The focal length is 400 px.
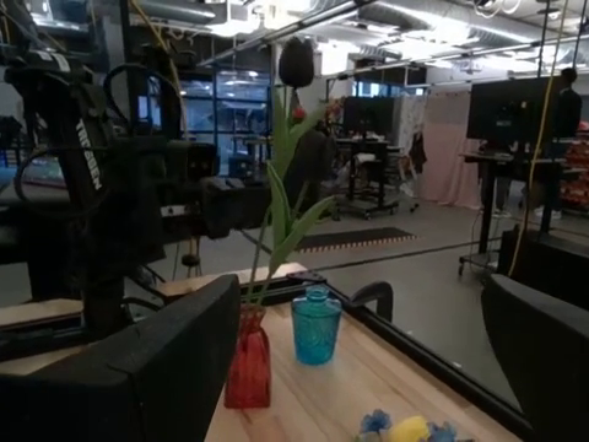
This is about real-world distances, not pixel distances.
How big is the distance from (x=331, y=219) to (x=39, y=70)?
427.3cm

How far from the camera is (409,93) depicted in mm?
5243

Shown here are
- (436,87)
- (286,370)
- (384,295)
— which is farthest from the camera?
(436,87)

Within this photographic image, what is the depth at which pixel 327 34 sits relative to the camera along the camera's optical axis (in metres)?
5.180

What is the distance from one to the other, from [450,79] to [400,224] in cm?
221.8

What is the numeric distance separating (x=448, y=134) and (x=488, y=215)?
7.623 feet

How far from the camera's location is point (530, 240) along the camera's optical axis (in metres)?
2.116

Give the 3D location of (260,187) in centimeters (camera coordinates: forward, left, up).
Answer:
(42.4, 3.4, 3.5)

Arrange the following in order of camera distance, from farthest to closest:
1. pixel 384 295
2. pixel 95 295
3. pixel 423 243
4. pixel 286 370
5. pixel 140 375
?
pixel 423 243
pixel 384 295
pixel 95 295
pixel 286 370
pixel 140 375

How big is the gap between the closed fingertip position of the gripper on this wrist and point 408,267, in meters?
3.241

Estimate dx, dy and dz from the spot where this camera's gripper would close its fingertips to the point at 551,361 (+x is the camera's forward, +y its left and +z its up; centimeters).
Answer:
(-3.3, -3.1, -0.9)

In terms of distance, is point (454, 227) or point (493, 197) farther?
point (454, 227)

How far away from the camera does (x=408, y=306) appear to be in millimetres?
2531

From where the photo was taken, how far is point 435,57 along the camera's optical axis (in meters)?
5.080

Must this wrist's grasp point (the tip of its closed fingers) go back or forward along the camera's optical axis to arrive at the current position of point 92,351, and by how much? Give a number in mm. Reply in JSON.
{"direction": "back", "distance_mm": 40}

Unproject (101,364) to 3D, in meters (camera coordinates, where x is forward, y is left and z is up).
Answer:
(0.063, 0.029, -0.022)

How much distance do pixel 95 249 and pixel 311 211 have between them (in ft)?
1.052

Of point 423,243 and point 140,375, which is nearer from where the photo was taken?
point 140,375

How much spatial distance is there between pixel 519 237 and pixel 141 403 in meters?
2.383

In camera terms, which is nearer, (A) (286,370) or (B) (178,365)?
(B) (178,365)

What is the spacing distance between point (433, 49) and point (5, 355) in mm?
5652

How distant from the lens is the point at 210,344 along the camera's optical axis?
0.290 feet

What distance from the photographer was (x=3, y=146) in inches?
170.22

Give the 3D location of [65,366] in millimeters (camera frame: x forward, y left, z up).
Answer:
(63, 35, -22)

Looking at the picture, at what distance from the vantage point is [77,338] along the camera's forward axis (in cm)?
57.6

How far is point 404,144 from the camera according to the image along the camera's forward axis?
5.311 m

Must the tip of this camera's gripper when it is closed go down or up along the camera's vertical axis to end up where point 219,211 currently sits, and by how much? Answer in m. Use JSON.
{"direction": "up", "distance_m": 0.029}
